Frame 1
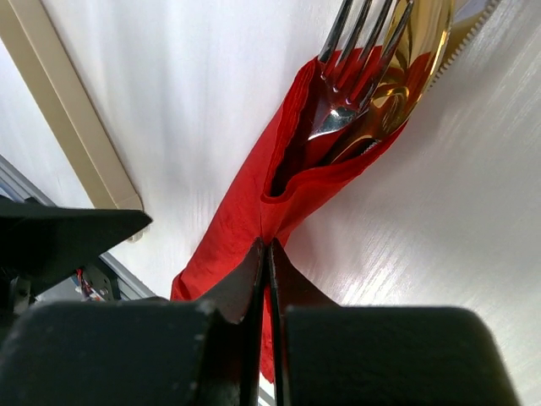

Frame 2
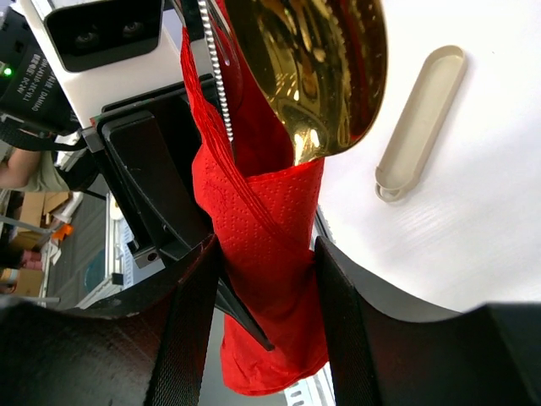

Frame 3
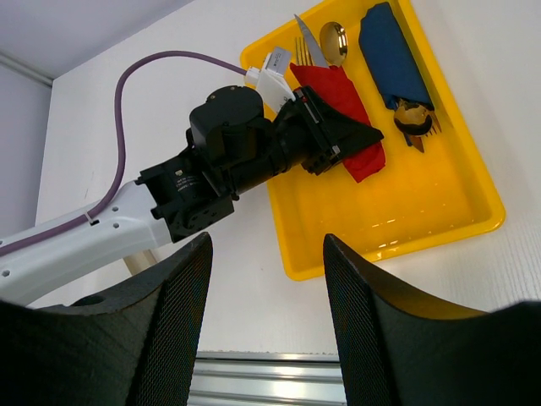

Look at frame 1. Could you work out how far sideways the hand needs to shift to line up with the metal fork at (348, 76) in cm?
right 3.0
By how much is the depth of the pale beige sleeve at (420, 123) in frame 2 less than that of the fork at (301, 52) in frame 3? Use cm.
8.8
